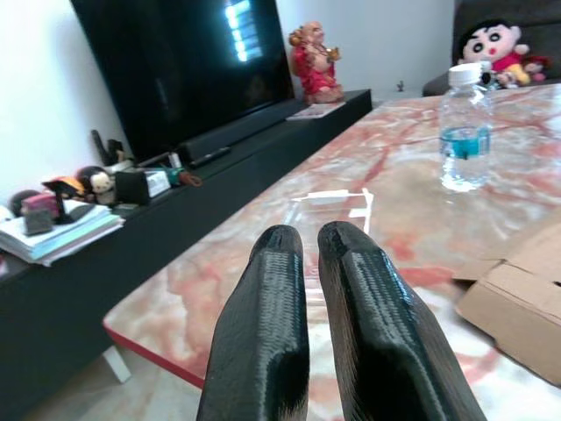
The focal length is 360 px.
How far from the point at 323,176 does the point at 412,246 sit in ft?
0.771

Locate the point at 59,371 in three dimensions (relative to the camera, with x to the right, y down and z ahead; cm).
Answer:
(-57.4, 41.6, 89.5)

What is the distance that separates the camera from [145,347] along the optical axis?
29.1cm

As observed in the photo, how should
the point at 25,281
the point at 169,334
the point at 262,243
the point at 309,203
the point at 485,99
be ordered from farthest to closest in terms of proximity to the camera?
the point at 25,281 > the point at 309,203 > the point at 485,99 > the point at 169,334 > the point at 262,243

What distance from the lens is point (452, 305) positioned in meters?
0.256

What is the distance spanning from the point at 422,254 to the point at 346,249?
26.7 centimetres

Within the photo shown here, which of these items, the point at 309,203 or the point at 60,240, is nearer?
the point at 309,203

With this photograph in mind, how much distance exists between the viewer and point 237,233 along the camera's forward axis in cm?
43.7

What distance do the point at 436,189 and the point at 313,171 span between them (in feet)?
0.674

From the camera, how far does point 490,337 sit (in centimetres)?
22.8

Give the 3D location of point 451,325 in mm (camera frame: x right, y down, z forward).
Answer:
(114, 80, 241)

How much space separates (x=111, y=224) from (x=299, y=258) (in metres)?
0.959

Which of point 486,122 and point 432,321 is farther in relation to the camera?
point 486,122

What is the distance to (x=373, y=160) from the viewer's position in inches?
21.95

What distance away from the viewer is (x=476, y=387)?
20.2 cm

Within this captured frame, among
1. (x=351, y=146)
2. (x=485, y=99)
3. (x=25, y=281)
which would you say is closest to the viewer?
(x=485, y=99)

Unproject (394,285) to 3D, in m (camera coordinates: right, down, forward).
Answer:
(0.020, 0.014, 0.066)

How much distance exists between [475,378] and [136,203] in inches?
40.04

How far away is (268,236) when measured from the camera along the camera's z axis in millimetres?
89

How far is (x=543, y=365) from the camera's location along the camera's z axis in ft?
0.659

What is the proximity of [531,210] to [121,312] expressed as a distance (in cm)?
41.1

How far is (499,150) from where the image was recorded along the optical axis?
0.487 meters

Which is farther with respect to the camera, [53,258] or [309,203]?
[53,258]
